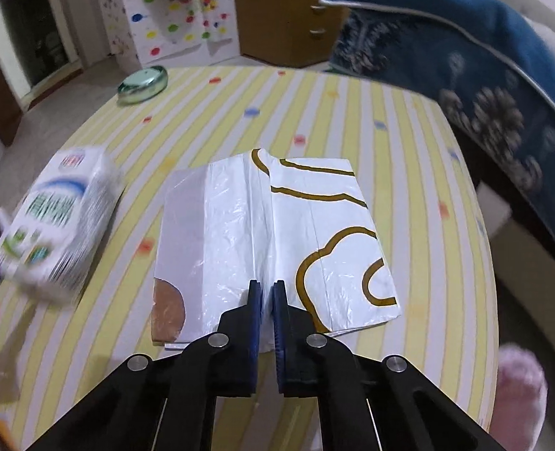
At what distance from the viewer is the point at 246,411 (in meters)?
0.096

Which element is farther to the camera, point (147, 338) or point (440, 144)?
point (440, 144)

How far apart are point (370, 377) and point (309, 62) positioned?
1487 millimetres

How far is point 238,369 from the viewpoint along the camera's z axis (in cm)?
6.5

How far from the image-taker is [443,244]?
0.146 metres

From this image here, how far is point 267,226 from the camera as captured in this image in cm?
14.0

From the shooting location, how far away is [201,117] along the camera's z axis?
223 millimetres

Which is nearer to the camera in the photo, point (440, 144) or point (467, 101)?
point (440, 144)

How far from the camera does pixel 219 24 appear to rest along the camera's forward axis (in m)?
1.098

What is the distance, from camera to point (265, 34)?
1.098m

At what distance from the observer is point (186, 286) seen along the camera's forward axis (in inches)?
4.98

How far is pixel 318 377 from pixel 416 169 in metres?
0.181

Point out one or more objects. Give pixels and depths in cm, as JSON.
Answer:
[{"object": "folded plastic bag", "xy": [263, 235], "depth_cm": 13.7}]

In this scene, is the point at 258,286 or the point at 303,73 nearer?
the point at 258,286

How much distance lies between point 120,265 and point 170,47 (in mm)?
1391

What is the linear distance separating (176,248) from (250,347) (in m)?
0.087

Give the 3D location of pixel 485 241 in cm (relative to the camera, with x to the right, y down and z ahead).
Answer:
(16.6, 1.2, 15.6)

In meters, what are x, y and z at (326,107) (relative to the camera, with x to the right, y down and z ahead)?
(0.048, -0.115, 0.230)
